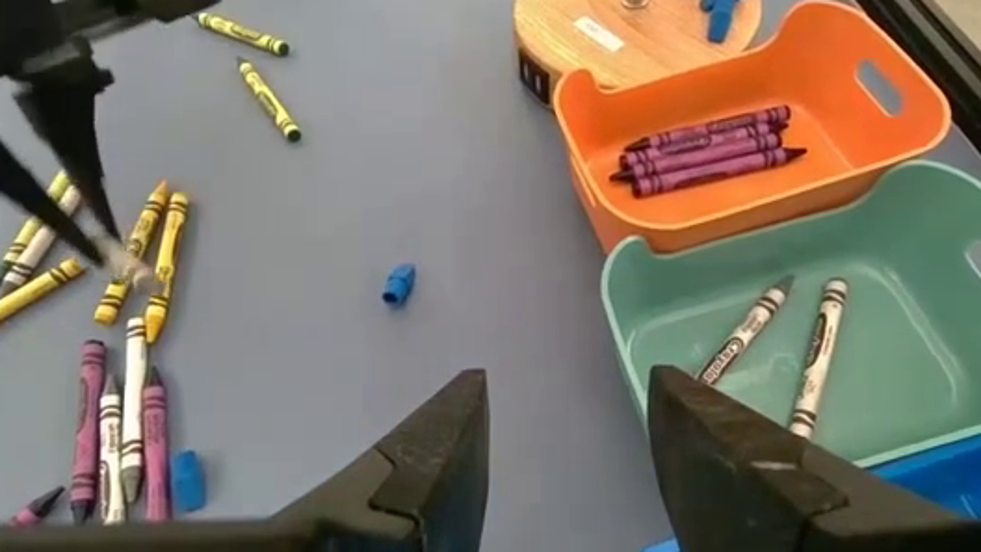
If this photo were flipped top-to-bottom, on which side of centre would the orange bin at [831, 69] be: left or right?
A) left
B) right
B
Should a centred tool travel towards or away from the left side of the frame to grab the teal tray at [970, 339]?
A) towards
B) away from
B
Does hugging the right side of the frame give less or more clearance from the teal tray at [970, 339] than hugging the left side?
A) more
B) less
B
